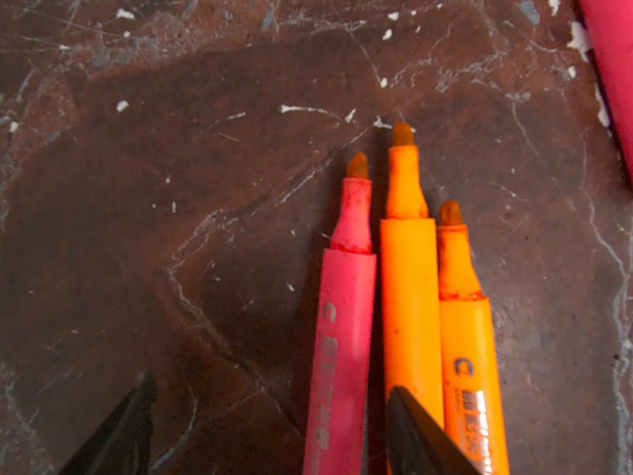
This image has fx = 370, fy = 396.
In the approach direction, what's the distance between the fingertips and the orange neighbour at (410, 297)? about 19 millimetres
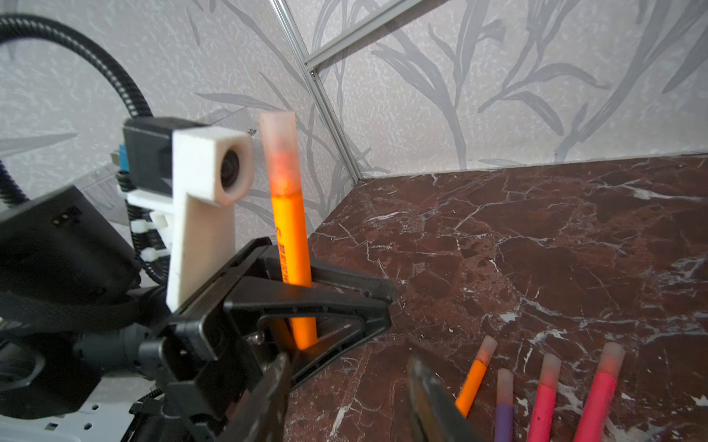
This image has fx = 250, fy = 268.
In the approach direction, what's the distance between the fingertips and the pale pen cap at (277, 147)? about 50 millimetres
